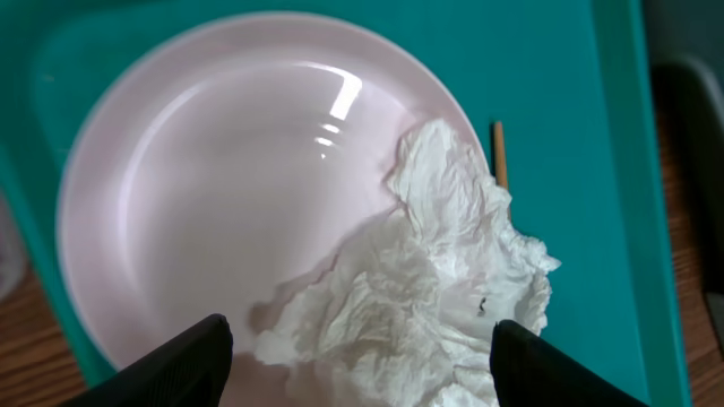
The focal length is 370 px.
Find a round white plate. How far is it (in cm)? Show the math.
Position in the image: (232, 162)
Endpoints: (78, 313), (378, 36)
Apparent span = √((378 - 78)² + (313 - 36)²) = 408 px
Physical span ≈ 17.4 cm
Depth = focal length × physical span / apparent span = 370 × 17.4 / 408 = 15.8 cm
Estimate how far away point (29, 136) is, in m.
0.153
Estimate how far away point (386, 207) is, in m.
0.188
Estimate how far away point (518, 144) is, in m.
0.199
